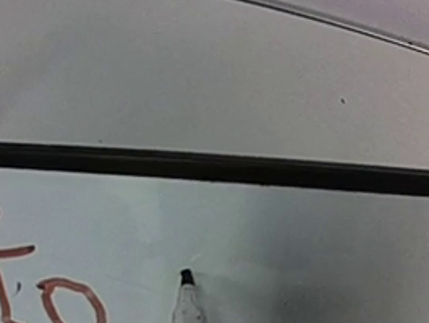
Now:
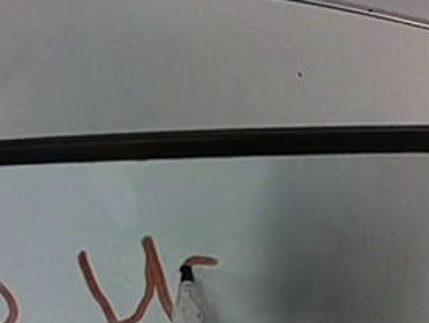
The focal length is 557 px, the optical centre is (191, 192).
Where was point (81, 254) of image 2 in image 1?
[186, 269]
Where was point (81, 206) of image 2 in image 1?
[195, 222]
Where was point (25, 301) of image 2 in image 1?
[114, 313]
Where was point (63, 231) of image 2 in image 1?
[172, 245]
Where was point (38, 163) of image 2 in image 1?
[157, 174]
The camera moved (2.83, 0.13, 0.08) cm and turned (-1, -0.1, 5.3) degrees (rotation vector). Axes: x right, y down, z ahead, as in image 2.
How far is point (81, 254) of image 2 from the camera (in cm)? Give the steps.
Match in image 1: (186, 269)
Lens distortion: small
Without the rotation = (186, 269) rotated by (1, 0.1, -5.3) degrees = (194, 259)
Disparity in x = 194 - 81 = 113 px
Pixels from centre = 194 - 191 = 3 px
Depth = (focal length · move right - pixels from centre · move ahead) / disparity = (557 · 2.83 - 3 · 0.08) / 113 = (1576.31 - 0.24) / 113 = 1576.07 / 113 = 13.9 cm
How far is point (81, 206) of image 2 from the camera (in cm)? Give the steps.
Match in image 1: (195, 222)
Lens distortion: small
Without the rotation = (195, 222) rotated by (1, 0.1, -5.3) degrees = (198, 212)
Disparity in x = 198 - 81 = 117 px
Pixels from centre = 198 - 191 = 7 px
Depth = (focal length · move right - pixels from centre · move ahead) / disparity = (557 · 2.83 - 7 · 0.08) / 117 = (1576.31 - 0.56) / 117 = 1575.75 / 117 = 13.5 cm
